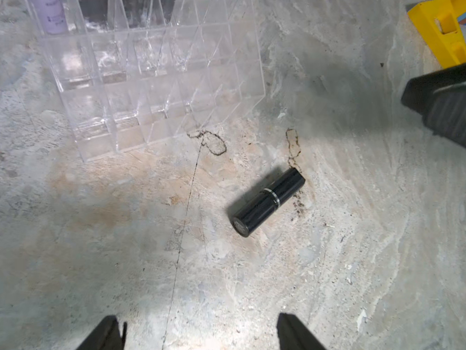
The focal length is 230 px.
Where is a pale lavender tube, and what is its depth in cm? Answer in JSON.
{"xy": [56, 22], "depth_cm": 13.8}
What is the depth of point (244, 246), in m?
0.201
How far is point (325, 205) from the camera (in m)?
0.238
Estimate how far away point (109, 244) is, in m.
0.167
